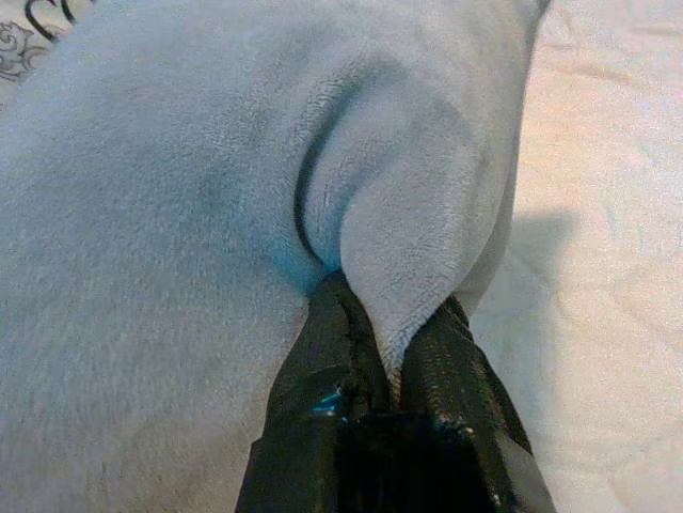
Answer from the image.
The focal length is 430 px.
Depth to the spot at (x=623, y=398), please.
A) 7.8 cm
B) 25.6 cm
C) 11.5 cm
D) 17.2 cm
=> B) 25.6 cm
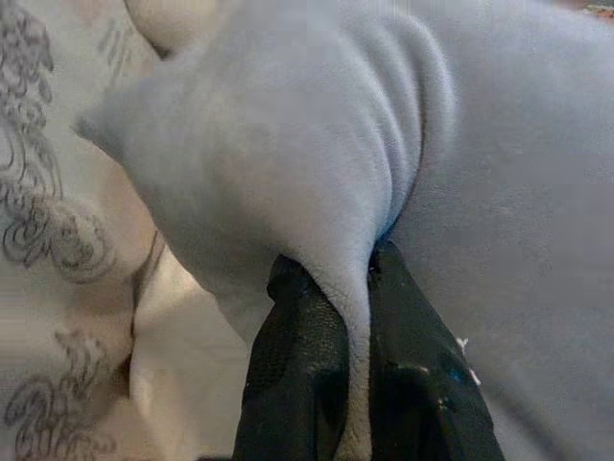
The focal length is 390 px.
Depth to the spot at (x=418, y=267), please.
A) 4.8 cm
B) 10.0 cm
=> B) 10.0 cm
